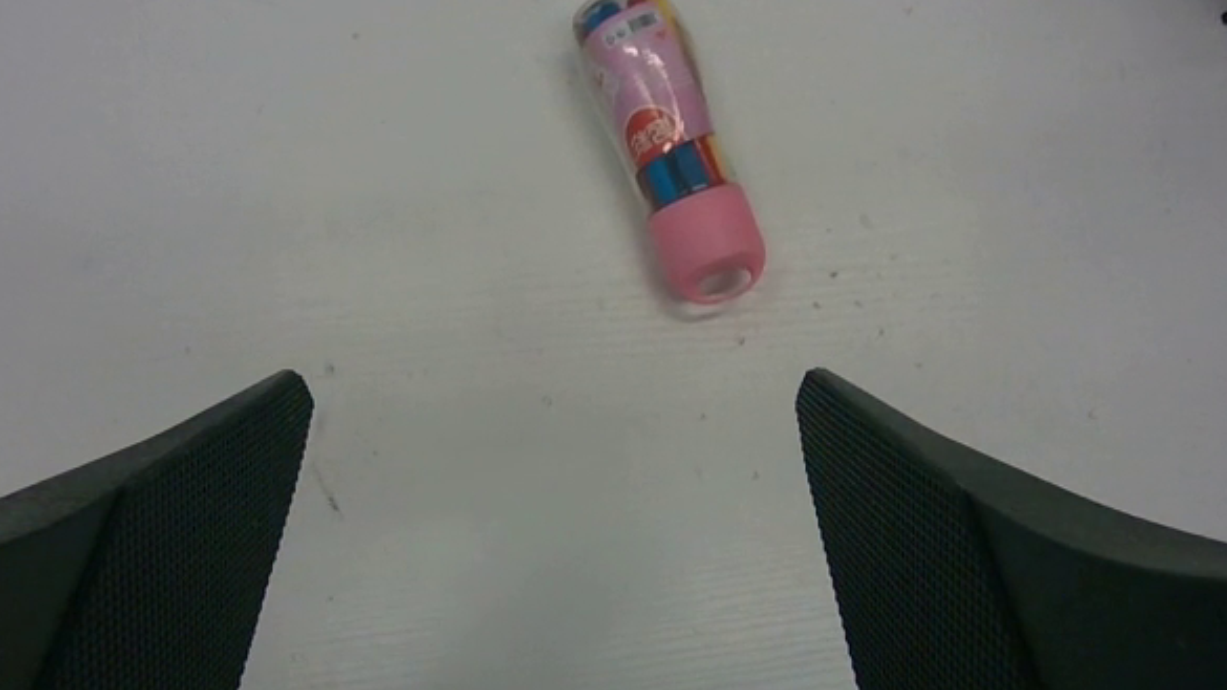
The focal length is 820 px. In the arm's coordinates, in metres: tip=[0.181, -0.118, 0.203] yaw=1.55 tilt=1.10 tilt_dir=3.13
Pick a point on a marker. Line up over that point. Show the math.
Marker: pixel (665, 141)
Where the gripper would land: (567, 479)
Gap right in the image ≈ 0.039 m
Gap up in the image ≈ 0.130 m
Image right, in the arm's axes = (cos(yaw), sin(yaw)) = (cos(1.55), sin(1.55)) = (0.021, 1.000)
Image up, in the arm's axes = (-sin(yaw), cos(yaw)) = (-1.000, 0.021)
Move = gap right * image right + gap up * image up = 0.039 * (0.021, 1.000) + 0.130 * (-1.000, 0.021) = (-0.129, 0.042) m
New position = tip + move = (0.181, -0.118) + (-0.129, 0.042) = (0.052, -0.076) m
Distance to move = sqrt((-0.129)^2 + 0.042^2) = 0.136 m
Lined up before moving (within 0.02 m)? 0.136 >= 0.02, so no
